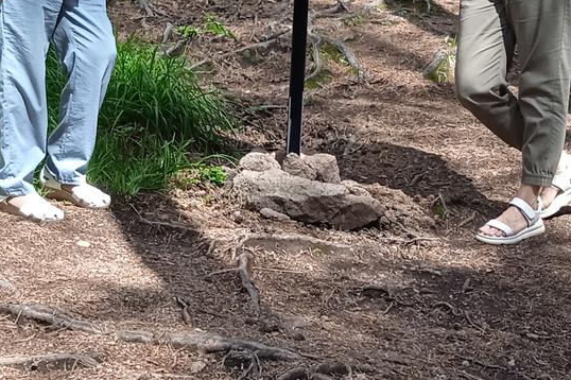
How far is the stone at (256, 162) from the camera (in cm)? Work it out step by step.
Opposite edges: (237, 165), (280, 165)
Physical size ≈ 20.8 cm
Size in pixels = 280 − 237 = 43 px
Focal length ≈ 1150 px
Depth = focal length × physical size / size in pixels = 1150 × 20.8 / 43 = 556.3 cm
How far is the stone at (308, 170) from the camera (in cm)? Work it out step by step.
Opposite edges: (281, 163), (339, 170)
Physical size ≈ 28.7 cm
Size in pixels = √((339 − 281)² + (170 − 163)²) = 58 px
Depth = focal length × physical size / size in pixels = 1150 × 28.7 / 58 = 569.1 cm
